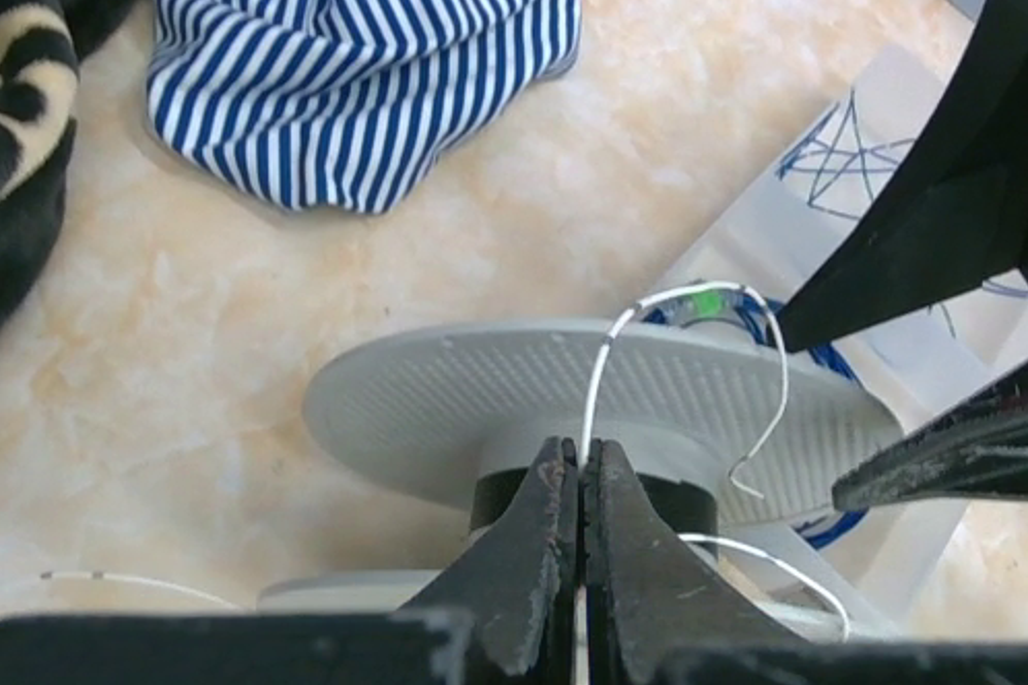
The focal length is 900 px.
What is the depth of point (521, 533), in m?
0.100
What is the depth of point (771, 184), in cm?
49.1
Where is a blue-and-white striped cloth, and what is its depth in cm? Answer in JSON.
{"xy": [366, 5], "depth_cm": 42.4}
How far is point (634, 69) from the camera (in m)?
0.520
